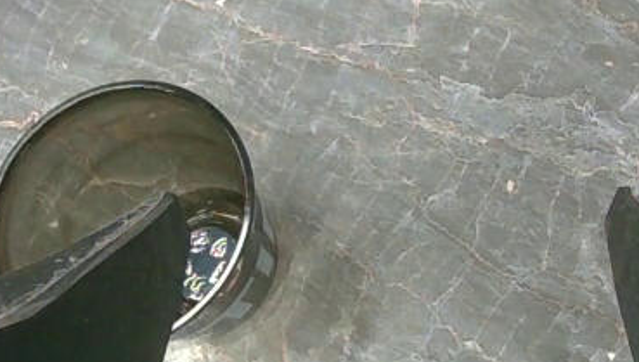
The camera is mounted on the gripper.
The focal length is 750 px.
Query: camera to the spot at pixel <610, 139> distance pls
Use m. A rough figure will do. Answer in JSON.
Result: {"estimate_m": 0.32}
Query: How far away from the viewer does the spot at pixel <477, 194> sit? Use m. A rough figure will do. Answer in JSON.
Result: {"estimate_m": 0.32}
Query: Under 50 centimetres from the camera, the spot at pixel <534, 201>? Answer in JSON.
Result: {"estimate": true}
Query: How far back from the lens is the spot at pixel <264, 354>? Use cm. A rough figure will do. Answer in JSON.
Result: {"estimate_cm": 32}
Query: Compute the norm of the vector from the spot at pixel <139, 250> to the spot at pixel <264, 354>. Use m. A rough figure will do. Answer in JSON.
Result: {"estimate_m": 0.20}
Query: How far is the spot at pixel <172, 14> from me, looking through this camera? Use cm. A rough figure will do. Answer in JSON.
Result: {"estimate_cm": 38}
